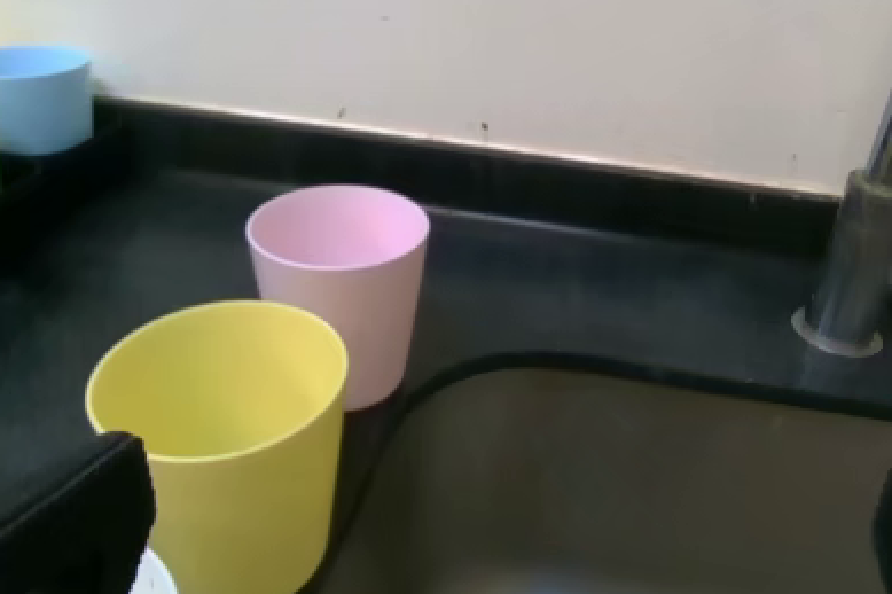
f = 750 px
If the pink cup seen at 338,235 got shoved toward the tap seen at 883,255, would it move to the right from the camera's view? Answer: Yes.
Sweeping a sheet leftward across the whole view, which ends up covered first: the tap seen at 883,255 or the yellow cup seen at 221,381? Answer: The tap.
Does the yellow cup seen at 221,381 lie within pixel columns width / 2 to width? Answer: No.
